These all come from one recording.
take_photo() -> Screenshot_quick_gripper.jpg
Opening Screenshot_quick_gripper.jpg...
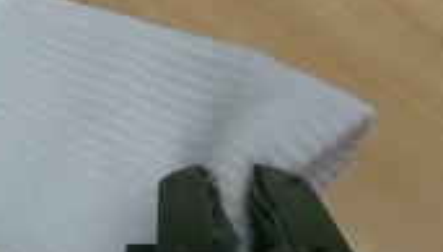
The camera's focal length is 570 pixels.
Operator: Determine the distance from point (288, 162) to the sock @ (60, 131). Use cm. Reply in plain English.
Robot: The distance of point (288, 162) from the sock @ (60, 131) is about 5.7cm.
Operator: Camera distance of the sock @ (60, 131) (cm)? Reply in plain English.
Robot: The z-distance from the camera to the sock @ (60, 131) is 13.4cm.
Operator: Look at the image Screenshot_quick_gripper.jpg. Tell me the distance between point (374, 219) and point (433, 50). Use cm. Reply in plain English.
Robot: Between point (374, 219) and point (433, 50), the distance is 6.9cm.
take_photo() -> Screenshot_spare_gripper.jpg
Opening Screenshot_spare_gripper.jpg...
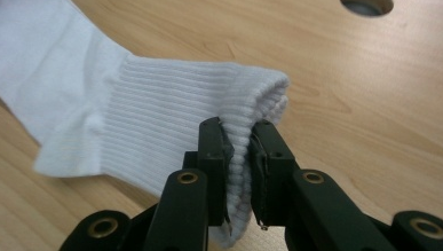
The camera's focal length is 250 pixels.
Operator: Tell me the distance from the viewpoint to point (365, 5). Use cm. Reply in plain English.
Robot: The estimated depth of point (365, 5) from the camera is 24.9cm.
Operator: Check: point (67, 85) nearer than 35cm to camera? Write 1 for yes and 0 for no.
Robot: 1
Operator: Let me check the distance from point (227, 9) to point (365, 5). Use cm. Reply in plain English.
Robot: distance from point (227, 9) to point (365, 5) is roughly 13.8cm
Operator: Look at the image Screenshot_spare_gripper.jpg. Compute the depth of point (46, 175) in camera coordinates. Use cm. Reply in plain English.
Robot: The estimated depth of point (46, 175) from the camera is 15.1cm.
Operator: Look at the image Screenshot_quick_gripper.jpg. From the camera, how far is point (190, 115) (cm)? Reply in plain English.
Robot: The camera depth at point (190, 115) is 12.6cm.
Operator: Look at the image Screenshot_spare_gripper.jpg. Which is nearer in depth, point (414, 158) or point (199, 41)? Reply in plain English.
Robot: The nearer to the camera, of point (414, 158) and point (199, 41), is point (414, 158).
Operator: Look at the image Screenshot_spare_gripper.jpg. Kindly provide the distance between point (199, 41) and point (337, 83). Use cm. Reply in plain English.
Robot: The distance separating point (199, 41) and point (337, 83) is roughly 12.0cm.
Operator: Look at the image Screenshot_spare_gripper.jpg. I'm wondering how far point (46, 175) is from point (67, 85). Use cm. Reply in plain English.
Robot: A straight line from point (67, 85) to point (46, 175) would be 6.4cm long.
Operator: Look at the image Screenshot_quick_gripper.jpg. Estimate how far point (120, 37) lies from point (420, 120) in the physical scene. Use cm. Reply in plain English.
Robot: The direct distance between point (420, 120) and point (120, 37) works out to 10.4cm.
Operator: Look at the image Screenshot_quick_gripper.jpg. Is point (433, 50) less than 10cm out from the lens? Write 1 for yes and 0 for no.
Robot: 0
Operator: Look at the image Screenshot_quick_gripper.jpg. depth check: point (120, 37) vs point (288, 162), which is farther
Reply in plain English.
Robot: Of point (120, 37) and point (288, 162), the more distant from the viewpoint is point (120, 37).
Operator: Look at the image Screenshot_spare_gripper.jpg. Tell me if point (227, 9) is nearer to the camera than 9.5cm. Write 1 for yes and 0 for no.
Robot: 0
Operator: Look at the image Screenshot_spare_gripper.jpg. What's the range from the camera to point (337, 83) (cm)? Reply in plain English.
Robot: Looking through the camera, point (337, 83) is about 19.7cm away.
